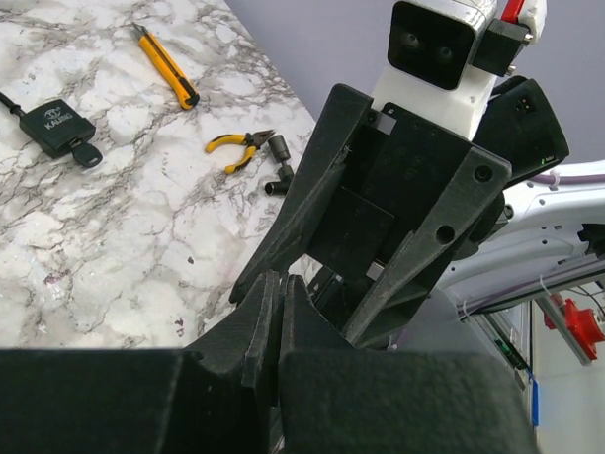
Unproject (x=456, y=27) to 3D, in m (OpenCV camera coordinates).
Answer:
(0.066, -0.086, 0.167)

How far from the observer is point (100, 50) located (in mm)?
522

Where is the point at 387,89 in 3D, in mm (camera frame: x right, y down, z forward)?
(45, -73, 206)

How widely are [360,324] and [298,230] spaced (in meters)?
0.055

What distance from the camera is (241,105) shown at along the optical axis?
67.3 centimetres

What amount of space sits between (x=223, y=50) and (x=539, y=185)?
0.578m

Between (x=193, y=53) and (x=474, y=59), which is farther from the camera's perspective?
(x=193, y=53)

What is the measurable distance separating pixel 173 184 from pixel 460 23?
418 millimetres

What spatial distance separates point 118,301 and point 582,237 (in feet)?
1.703

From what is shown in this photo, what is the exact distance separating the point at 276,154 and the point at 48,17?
352 millimetres

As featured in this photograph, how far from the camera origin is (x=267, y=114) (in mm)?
712

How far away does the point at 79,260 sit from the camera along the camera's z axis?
39.1 cm

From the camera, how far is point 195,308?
17.87 inches

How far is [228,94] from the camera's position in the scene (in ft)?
2.178

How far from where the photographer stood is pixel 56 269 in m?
0.374

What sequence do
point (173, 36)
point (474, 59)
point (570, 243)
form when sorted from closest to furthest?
point (474, 59) → point (570, 243) → point (173, 36)

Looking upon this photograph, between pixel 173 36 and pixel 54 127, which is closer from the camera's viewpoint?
pixel 54 127

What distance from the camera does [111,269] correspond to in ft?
1.339

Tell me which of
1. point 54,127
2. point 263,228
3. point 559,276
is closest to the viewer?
point 54,127

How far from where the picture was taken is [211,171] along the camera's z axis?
56.2 cm

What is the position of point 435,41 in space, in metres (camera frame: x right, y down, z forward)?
(0.061, -0.085, 0.177)

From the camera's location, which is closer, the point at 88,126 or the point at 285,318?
the point at 285,318

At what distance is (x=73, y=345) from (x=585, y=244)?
55.8 centimetres
